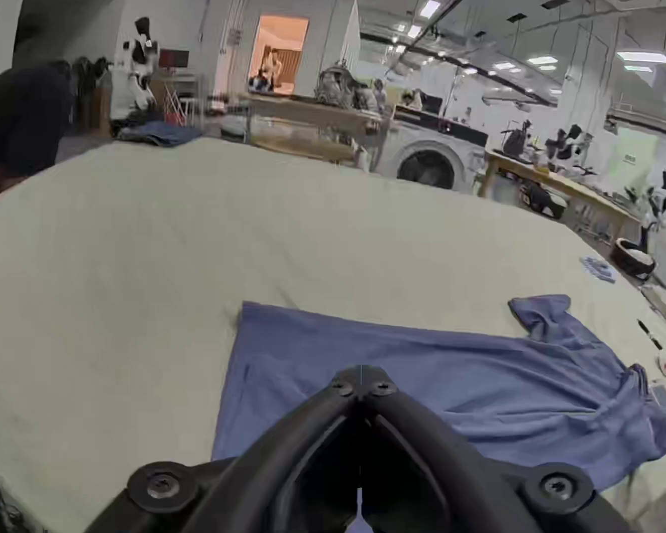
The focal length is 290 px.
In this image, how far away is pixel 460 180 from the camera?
1.56m

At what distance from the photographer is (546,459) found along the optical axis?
0.23 metres

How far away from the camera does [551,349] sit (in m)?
0.37

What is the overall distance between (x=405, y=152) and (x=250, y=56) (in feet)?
19.03

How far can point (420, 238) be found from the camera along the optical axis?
64.6cm

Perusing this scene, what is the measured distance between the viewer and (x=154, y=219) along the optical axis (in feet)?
1.55

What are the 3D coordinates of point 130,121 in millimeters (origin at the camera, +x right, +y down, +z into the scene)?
(-2512, -1673, 2638)

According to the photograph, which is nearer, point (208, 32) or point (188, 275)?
point (188, 275)

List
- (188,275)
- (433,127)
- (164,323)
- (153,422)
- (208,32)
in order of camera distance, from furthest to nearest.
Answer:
(208,32) > (433,127) > (188,275) > (164,323) > (153,422)

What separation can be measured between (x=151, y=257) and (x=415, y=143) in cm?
146.4

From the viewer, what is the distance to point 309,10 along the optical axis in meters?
4.49

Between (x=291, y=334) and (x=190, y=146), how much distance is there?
2.835ft

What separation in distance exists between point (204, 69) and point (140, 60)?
2716mm

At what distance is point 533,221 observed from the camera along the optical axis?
1025 mm

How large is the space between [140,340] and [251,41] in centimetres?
698.4

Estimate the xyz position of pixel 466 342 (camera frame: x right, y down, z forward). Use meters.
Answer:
(0.190, 0.113, 0.375)

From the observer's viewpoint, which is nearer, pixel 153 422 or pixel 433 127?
pixel 153 422

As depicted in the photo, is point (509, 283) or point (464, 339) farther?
point (509, 283)

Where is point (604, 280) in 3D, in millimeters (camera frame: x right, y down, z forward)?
(917, 73, 677)

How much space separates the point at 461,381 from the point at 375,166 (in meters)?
1.48

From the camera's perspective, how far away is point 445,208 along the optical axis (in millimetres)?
873

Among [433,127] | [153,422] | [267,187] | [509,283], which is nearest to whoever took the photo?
[153,422]

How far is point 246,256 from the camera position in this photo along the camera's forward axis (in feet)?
1.48
